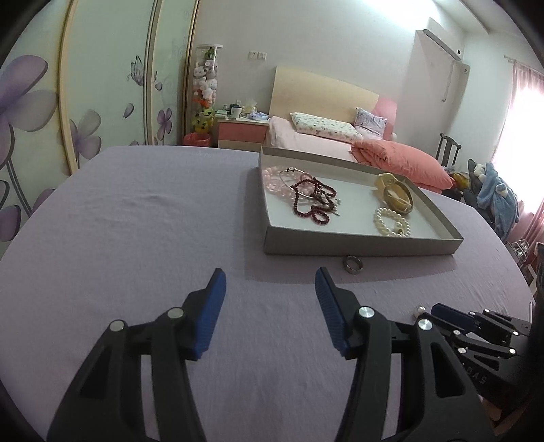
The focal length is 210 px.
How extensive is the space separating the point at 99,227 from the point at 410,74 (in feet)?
9.856

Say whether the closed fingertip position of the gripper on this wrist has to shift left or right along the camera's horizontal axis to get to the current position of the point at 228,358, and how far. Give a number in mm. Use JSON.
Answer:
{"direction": "left", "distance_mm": 29}

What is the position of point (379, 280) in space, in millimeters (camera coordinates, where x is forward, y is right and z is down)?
(196, 116, 63)

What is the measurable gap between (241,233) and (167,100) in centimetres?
171.3

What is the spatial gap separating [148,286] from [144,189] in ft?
0.531

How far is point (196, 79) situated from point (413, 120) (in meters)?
2.598

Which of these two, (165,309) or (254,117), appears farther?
(254,117)

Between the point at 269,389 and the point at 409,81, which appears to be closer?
the point at 269,389

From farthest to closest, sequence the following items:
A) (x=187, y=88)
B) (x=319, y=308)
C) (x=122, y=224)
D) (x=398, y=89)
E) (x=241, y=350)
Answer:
(x=398, y=89)
(x=187, y=88)
(x=122, y=224)
(x=319, y=308)
(x=241, y=350)

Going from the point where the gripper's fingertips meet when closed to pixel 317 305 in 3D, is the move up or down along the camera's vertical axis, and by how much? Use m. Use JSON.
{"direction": "down", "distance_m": 0.036}

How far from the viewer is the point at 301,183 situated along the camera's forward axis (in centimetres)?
30.6

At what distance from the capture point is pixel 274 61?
5.331 feet

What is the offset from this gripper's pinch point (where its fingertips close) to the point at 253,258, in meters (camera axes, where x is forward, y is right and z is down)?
(0.065, -0.017, 0.000)

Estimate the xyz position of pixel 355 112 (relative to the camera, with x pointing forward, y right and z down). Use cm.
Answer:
(193.7, 93.1, -120.8)

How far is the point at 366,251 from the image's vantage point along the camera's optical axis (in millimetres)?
212

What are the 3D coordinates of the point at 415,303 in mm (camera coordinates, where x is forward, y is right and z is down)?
(176, 158, 89)

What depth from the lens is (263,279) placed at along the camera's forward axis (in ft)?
0.587

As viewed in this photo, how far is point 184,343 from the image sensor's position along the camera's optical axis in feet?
0.206

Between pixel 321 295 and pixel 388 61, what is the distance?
2724 mm

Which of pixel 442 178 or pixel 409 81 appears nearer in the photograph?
pixel 442 178

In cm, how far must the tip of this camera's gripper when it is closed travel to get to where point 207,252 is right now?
8.7

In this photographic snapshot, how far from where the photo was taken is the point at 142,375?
0.093m

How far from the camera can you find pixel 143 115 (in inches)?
41.98

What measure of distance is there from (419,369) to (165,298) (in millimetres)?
171

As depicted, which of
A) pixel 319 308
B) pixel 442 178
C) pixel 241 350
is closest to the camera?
pixel 241 350

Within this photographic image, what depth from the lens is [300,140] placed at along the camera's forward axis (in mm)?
1485

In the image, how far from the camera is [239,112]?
1.736 m
